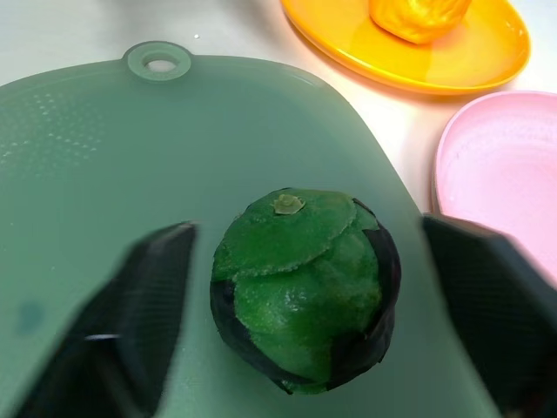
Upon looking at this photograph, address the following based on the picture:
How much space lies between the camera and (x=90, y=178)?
0.16 m

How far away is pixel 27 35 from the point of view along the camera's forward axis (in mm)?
206

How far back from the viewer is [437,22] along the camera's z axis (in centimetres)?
23.2

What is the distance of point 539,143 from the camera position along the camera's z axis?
22.5 cm

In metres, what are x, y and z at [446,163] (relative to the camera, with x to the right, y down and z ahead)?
(0.101, -0.027, 0.200)

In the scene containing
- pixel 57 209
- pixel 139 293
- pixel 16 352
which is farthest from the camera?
pixel 57 209

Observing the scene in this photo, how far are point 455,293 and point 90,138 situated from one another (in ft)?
0.56

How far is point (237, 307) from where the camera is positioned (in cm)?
8.5

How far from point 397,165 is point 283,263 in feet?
0.46

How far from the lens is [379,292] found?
0.08 m

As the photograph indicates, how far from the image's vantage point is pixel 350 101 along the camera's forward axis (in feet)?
0.74

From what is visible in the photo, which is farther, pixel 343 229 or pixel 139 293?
pixel 343 229

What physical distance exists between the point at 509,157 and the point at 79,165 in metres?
0.25

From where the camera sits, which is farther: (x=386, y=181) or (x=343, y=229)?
(x=386, y=181)

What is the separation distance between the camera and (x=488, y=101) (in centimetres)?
22.3

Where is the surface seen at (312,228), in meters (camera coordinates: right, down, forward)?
(0.010, 0.005, 0.088)

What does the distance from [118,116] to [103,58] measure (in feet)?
0.18

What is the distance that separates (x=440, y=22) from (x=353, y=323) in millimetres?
236

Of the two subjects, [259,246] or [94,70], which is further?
[94,70]

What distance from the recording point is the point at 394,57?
0.835ft

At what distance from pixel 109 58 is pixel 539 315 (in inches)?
9.23

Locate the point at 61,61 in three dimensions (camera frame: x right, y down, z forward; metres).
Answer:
(-0.124, -0.086, 0.198)

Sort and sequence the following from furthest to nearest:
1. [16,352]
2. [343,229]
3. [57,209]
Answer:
[57,209] > [16,352] > [343,229]
